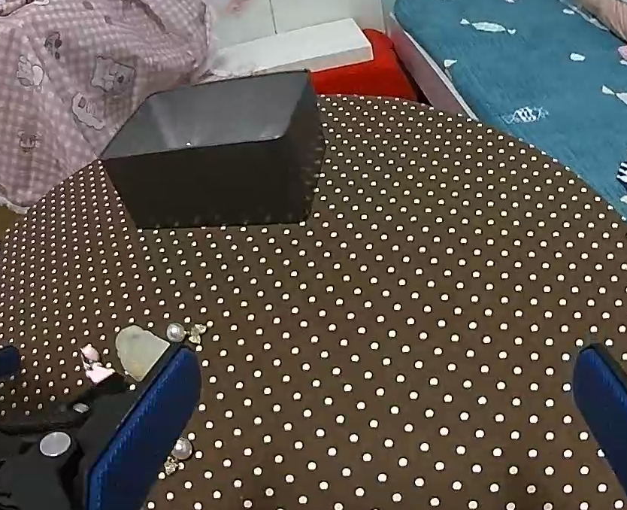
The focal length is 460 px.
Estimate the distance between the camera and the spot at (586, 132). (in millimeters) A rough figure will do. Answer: Its depth is about 743 millimeters.
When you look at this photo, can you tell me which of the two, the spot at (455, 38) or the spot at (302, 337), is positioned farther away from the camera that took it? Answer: The more distant is the spot at (455, 38).
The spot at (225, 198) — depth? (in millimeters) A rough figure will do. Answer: Roughly 308 millimeters.
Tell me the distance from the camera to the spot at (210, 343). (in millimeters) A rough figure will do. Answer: Somewhere near 262 millimeters.
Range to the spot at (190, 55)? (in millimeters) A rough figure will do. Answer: Roughly 1164 millimeters from the viewpoint.
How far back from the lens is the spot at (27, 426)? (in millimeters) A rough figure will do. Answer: Approximately 172 millimeters.
